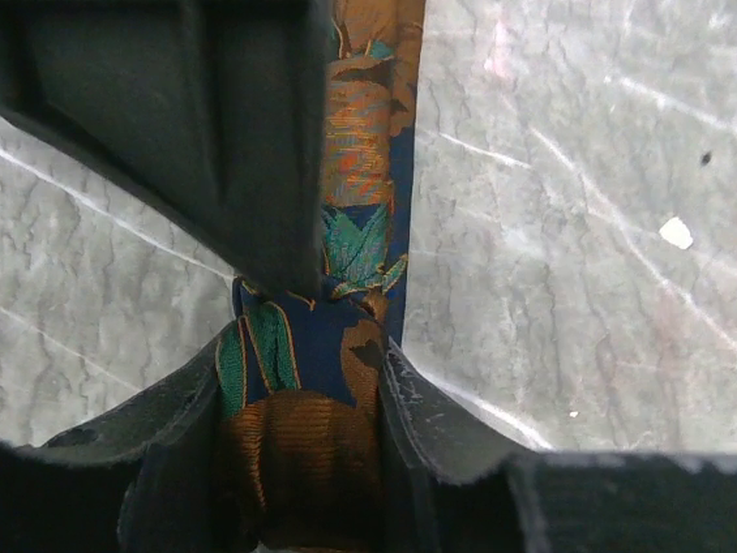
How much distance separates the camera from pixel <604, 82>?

Depth: 7.9 inches.

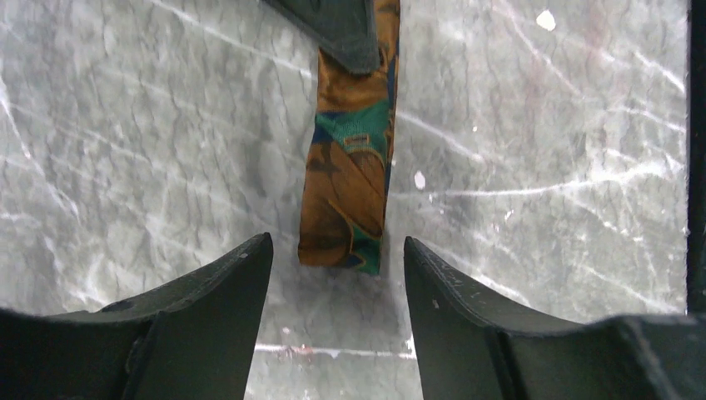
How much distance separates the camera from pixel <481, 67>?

Depth: 7.1 inches.

